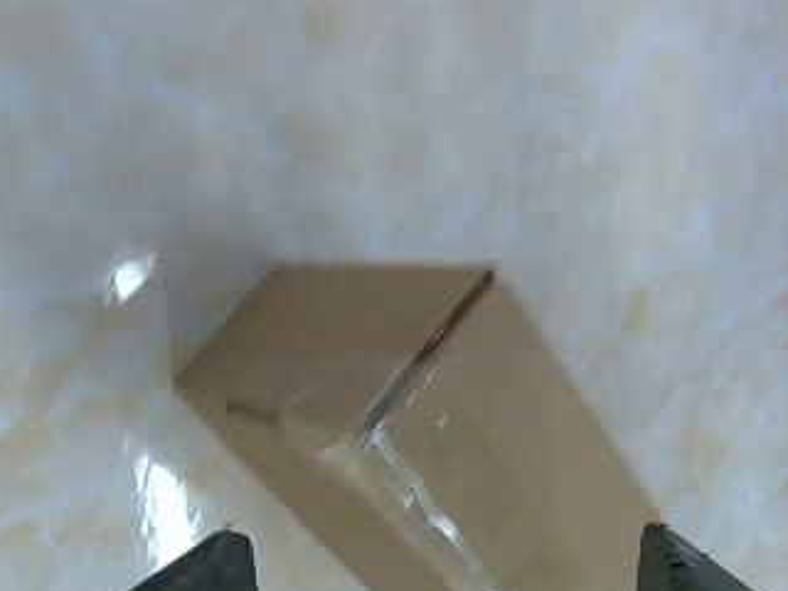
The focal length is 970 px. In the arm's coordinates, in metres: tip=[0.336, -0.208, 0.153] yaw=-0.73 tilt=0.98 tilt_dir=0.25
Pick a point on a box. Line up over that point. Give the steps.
Box: at (400, 402)
Where the gripper would land: (112, 459)
Offset right in the picture ≈ 0.026 m
Offset up in the picture ≈ 0.019 m
Picture right, in the arm's axes = (cos(yaw), sin(yaw)) = (cos(-0.73), sin(-0.73)) = (0.745, -0.667)
Picture up, in the arm's axes = (-sin(yaw), cos(yaw)) = (0.667, 0.745)
Move = offset right × picture right + offset up × picture up = 0.026 × (0.745, -0.667) + 0.019 × (0.667, 0.745) = (0.032, -0.003) m
Target = tip + move = (0.336, -0.208) + (0.032, -0.003) = (0.368, -0.211) m
Distance to move = √(0.032² + (-0.003)²) = 0.032 m
Lined up before moving (within 0.02 m)? 0.032 ≥ 0.02, so no
